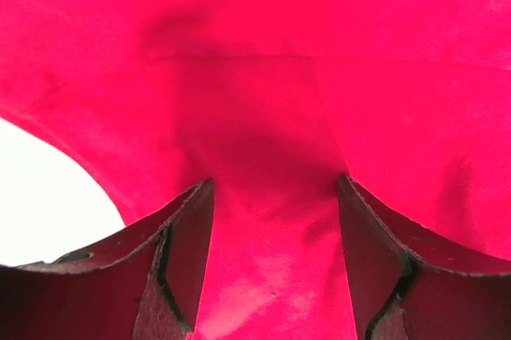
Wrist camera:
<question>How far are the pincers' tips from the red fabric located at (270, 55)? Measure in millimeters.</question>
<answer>52 mm</answer>
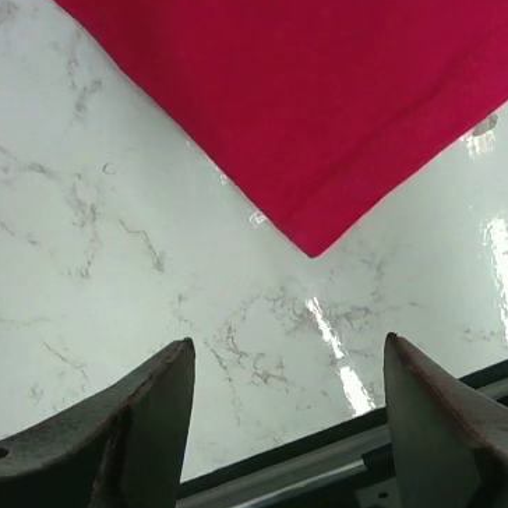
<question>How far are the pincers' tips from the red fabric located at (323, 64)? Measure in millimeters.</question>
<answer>103 mm</answer>
